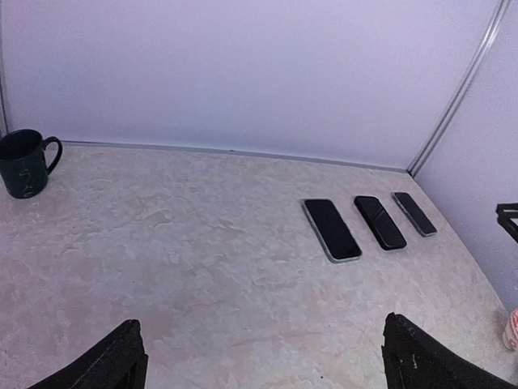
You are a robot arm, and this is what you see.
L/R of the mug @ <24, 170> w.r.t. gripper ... left
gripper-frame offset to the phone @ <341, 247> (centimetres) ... right 15, down 22, forward 34
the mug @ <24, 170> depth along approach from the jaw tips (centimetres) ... 26
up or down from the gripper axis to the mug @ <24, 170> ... down
